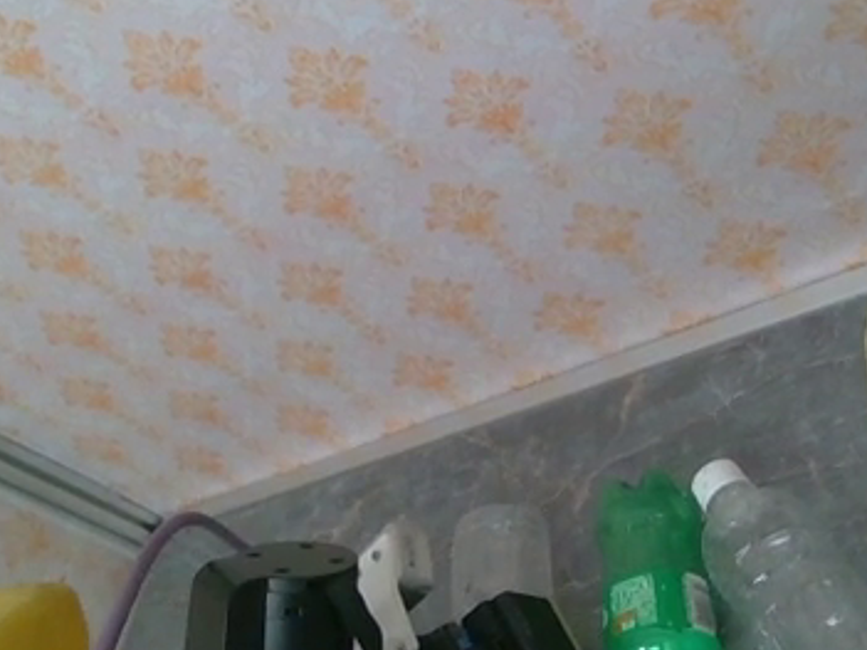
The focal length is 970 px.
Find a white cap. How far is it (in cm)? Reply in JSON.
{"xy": [720, 473], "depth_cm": 54.8}
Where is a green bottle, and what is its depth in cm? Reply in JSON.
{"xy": [658, 624], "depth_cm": 49.5}
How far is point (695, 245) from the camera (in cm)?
64.8
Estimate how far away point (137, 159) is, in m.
0.618
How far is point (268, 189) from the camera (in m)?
0.633
